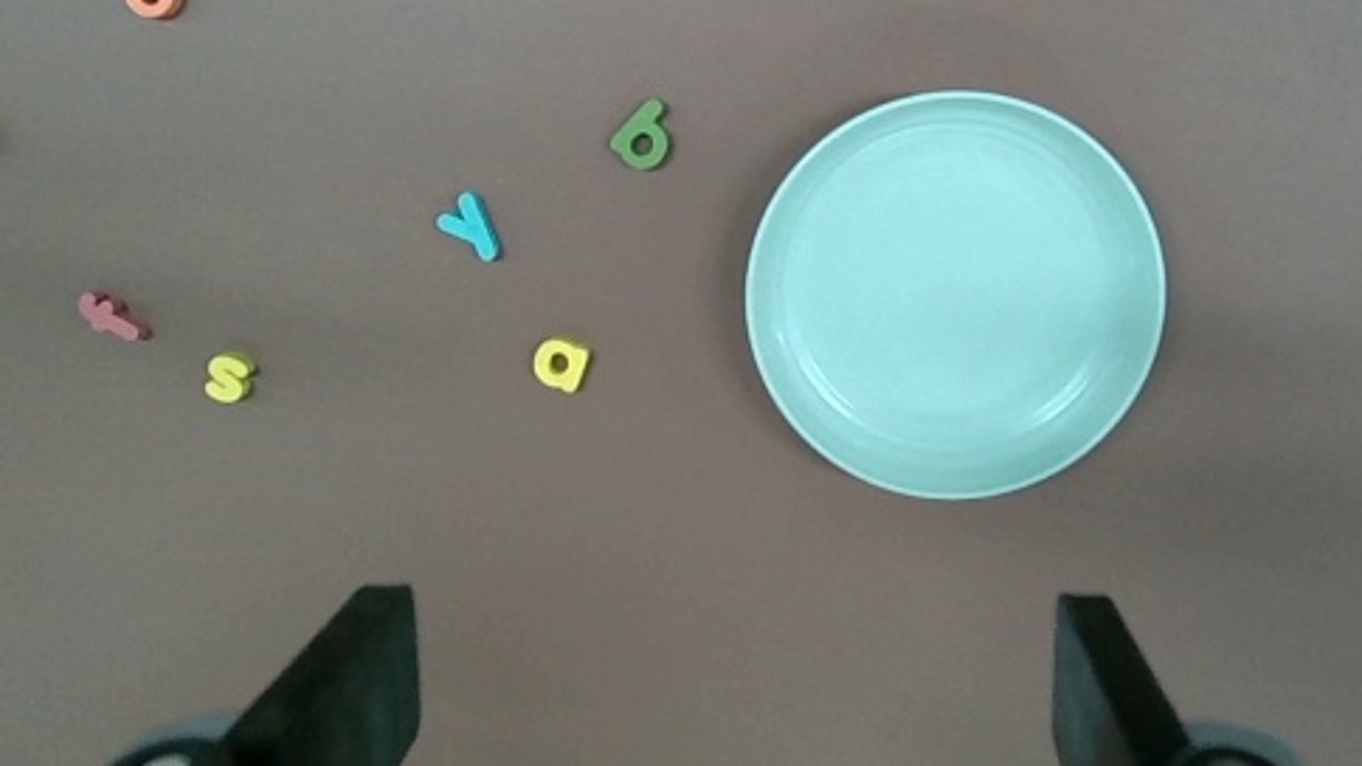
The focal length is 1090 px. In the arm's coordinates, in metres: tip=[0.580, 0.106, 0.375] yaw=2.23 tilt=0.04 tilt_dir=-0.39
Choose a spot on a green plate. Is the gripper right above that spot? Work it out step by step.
Green plate: pixel (955, 294)
Where the gripper would land: (815, 240)
Offset right in the image ≈ 0.069 m
Offset up in the image ≈ -0.029 m
Image right, in the arm's axes = (cos(yaw), sin(yaw)) = (cos(2.23), sin(2.23)) = (-0.612, 0.790)
Image up, in the arm's axes = (-sin(yaw), cos(yaw)) = (-0.790, -0.612)
Move = offset right × image right + offset up × image up = 0.069 × (-0.612, 0.790) + (-0.029) × (-0.790, -0.612) = (-0.019, 0.072) m
Target = tip + move = (0.580, 0.106) + (-0.019, 0.072) = (0.561, 0.178) m
Distance to move = √((-0.019)² + 0.072²) = 0.074 m
Lined up (within 0.02 m)? 0.074 ≥ 0.02, so no
